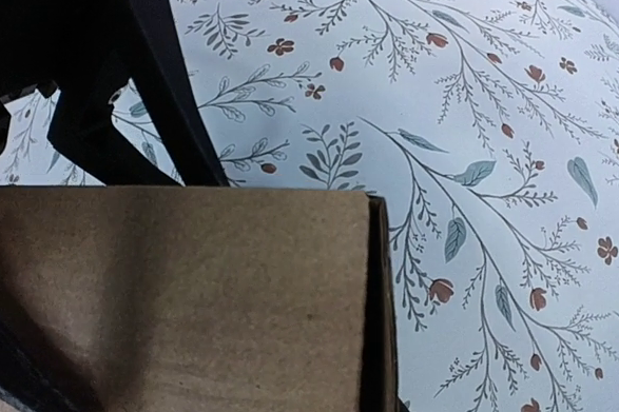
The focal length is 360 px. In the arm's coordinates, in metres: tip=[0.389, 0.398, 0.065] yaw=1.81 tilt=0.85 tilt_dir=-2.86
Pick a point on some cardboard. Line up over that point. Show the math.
Cardboard: pixel (224, 315)
Going straight down, the gripper lands at: (306, 391)
Gap right in the picture ≈ -0.011 m
Gap up in the picture ≈ 0.017 m
Picture right, in the arm's axes = (cos(yaw), sin(yaw)) = (cos(1.81), sin(1.81)) = (-0.237, 0.972)
Picture up, in the arm's axes = (-sin(yaw), cos(yaw)) = (-0.972, -0.237)
Move = gap right × picture right + gap up × picture up = -0.011 × (-0.237, 0.972) + 0.017 × (-0.972, -0.237) = (-0.014, -0.015) m
Target = tip + move = (0.389, 0.398) + (-0.014, -0.015) = (0.375, 0.383) m
Distance to move = √((-0.014)² + (-0.015)²) = 0.021 m
Already lined up (within 0.02 m)? 0.021 ≥ 0.02, so no
